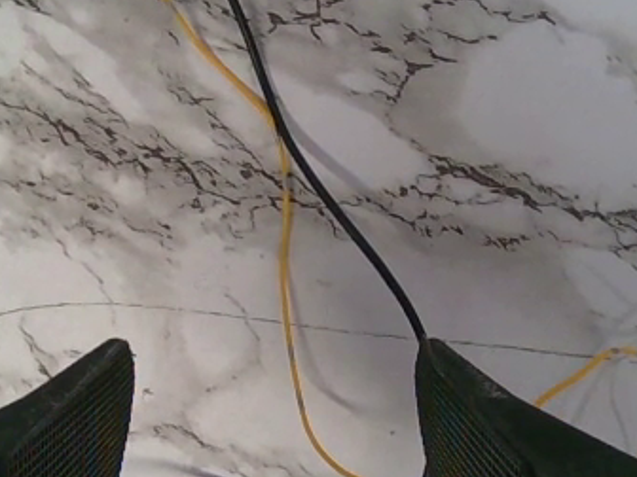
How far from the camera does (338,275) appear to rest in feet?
0.696

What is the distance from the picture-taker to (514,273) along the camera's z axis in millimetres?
213

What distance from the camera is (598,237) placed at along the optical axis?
0.214 m

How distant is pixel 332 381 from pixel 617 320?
0.082 meters

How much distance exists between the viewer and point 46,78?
212mm

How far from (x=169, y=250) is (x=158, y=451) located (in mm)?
58

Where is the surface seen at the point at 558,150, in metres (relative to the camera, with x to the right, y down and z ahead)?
(0.068, -0.025, 0.214)

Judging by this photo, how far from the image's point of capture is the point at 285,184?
0.694 feet

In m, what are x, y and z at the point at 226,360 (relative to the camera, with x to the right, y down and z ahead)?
(-0.026, 0.035, 0.211)

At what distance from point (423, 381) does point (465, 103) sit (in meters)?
0.096

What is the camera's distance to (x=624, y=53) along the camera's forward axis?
0.706ft

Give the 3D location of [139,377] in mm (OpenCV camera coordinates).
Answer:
(-51, 40, 210)

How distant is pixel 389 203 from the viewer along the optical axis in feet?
0.698

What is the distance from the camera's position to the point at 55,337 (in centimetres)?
21.0

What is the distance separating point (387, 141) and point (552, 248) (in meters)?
0.056

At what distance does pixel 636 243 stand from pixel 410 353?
0.071 meters

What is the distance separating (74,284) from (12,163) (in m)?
0.039

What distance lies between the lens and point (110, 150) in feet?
0.696
